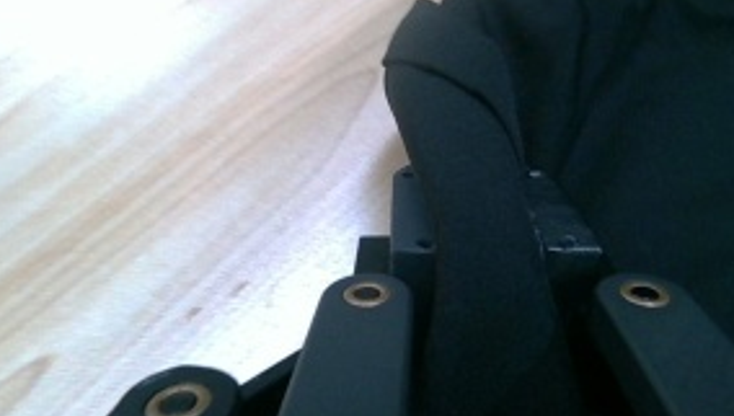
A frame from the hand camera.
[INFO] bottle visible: No.
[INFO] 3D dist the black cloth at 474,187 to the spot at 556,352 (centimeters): 2.9
